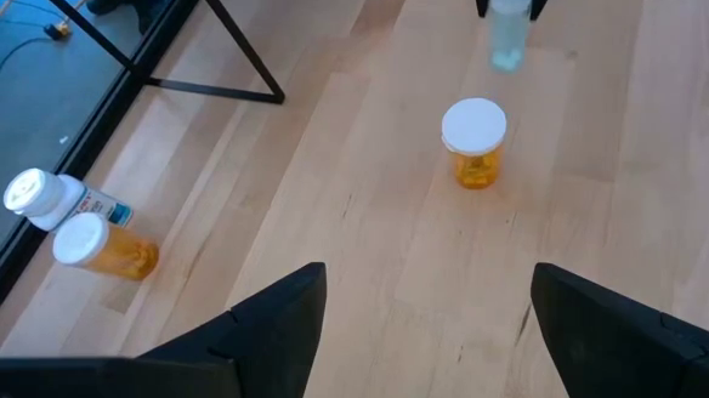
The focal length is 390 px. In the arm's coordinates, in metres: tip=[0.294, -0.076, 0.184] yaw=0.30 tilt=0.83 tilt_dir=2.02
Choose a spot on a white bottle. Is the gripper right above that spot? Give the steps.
White bottle: at (46, 197)
Where the gripper would land: (450, 366)
Offset right in the picture ≈ -0.326 m
Offset up in the picture ≈ 0.132 m
Picture right, in the arm's axes = (cos(yaw), sin(yaw)) = (cos(0.30), sin(0.30)) = (0.955, 0.296)
Picture up, in the arm's axes = (-sin(yaw), cos(yaw)) = (-0.296, 0.955)
Move = offset right × picture right + offset up × picture up = -0.326 × (0.955, 0.296) + 0.132 × (-0.296, 0.955) = (-0.350, 0.030) m
Target = tip + move = (0.294, -0.076) + (-0.350, 0.030) = (-0.056, -0.046) m
Distance to move = √((-0.350)² + 0.030²) = 0.351 m
Lined up (within 0.02 m)? 0.351 ≥ 0.02, so no
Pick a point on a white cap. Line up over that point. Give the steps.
White cap: at (474, 119)
Where the gripper would land: (450, 366)
Offset right in the picture ≈ 0.030 m
Offset up in the picture ≈ 0.157 m
Picture right, in the arm's axes = (cos(yaw), sin(yaw)) = (cos(0.30), sin(0.30)) = (0.955, 0.296)
Picture up, in the arm's axes = (-sin(yaw), cos(yaw)) = (-0.296, 0.955)
Move = offset right × picture right + offset up × picture up = 0.030 × (0.955, 0.296) + 0.157 × (-0.296, 0.955) = (-0.018, 0.159) m
Target = tip + move = (0.294, -0.076) + (-0.018, 0.159) = (0.276, 0.083) m
Distance to move = √((-0.018)² + 0.159²) = 0.160 m
Lined up already (within 0.02 m)? 0.160 ≥ 0.02, so no
